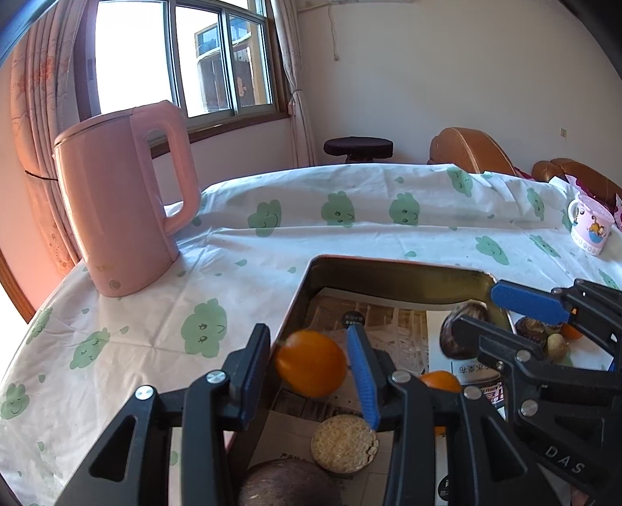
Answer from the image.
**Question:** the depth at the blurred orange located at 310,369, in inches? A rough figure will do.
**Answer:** 4 in.

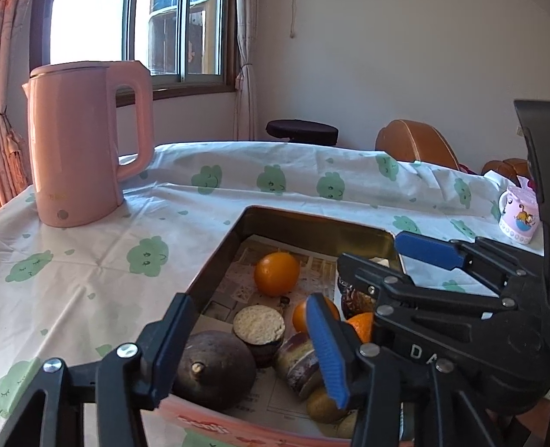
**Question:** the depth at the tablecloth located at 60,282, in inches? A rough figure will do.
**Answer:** 7 in.

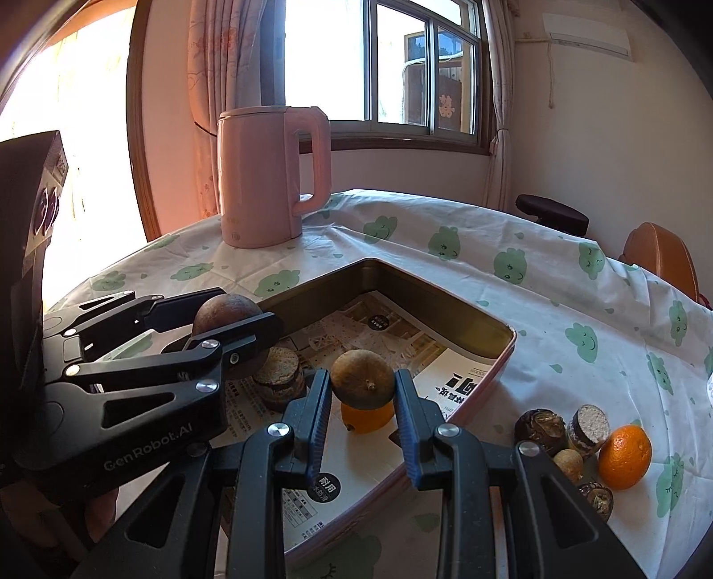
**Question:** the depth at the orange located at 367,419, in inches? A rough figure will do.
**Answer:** 6 in.

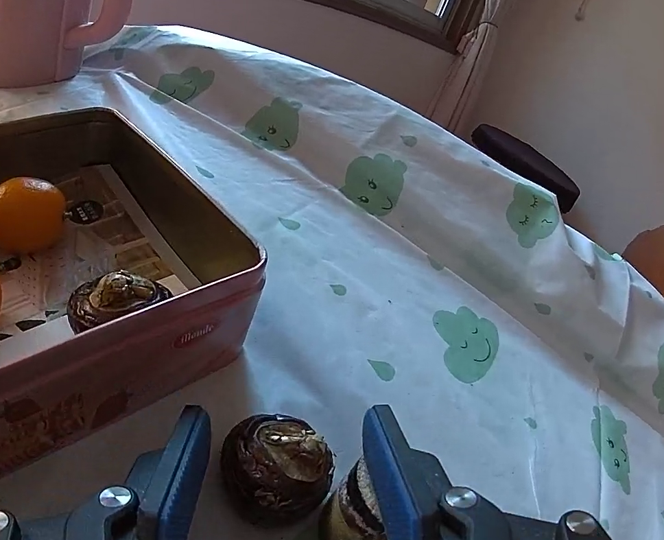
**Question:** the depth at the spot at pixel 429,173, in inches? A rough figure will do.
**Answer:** 12 in.

